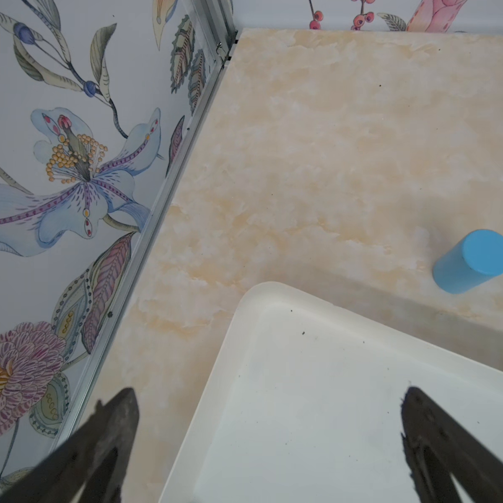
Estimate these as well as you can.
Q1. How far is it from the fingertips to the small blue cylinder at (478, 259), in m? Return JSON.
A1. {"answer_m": 0.162}

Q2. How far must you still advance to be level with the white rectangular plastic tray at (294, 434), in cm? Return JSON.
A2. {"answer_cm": 6.8}

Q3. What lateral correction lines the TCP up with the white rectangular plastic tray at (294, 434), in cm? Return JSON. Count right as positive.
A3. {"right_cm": 1.7}

